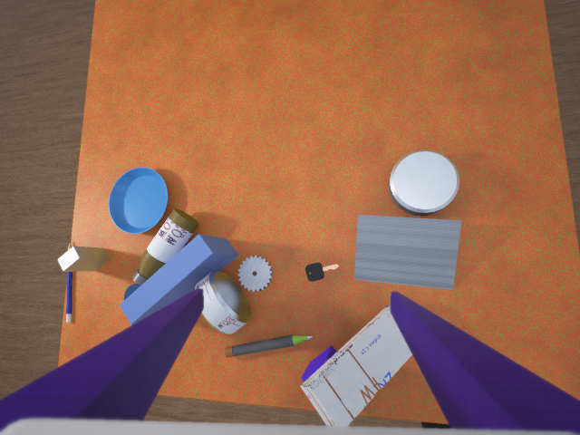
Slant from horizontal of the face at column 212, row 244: 89 degrees
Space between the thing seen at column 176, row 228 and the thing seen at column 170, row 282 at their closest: 1.8 cm
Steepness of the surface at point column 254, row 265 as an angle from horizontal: 0 degrees
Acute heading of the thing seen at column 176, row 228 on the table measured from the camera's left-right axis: 54 degrees
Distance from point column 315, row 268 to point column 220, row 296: 13.9 cm
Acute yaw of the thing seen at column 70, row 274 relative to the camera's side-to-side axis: 84 degrees
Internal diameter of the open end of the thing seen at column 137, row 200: 11.0 cm
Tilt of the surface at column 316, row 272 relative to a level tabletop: 0 degrees
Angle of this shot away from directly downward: 16 degrees
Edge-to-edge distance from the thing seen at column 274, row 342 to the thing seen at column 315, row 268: 7.4 cm
